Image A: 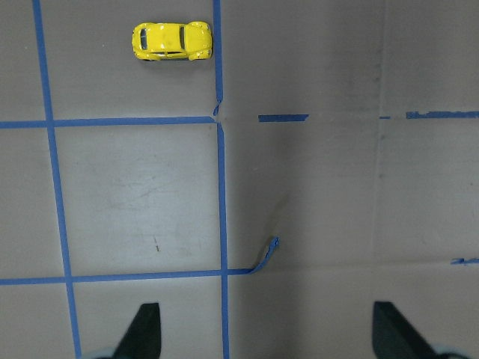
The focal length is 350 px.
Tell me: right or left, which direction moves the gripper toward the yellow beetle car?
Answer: Left.
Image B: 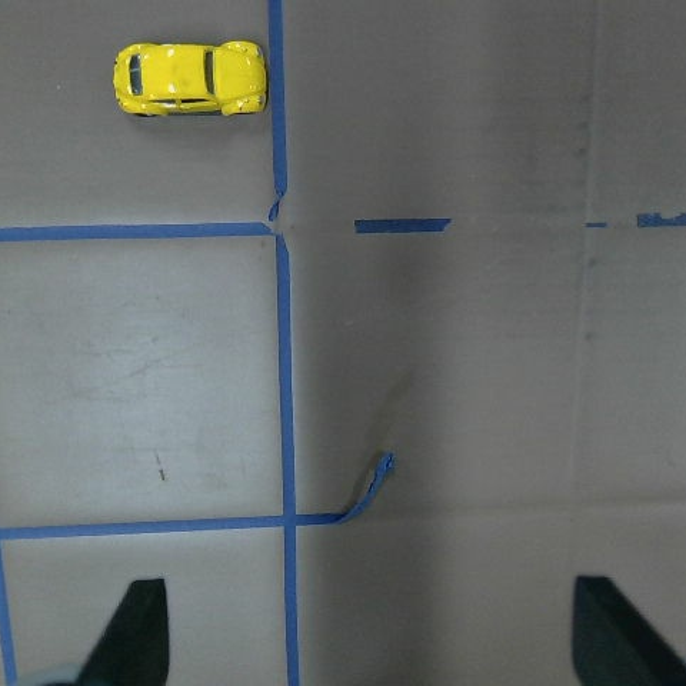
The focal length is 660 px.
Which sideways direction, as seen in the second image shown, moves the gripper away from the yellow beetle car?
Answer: Right.
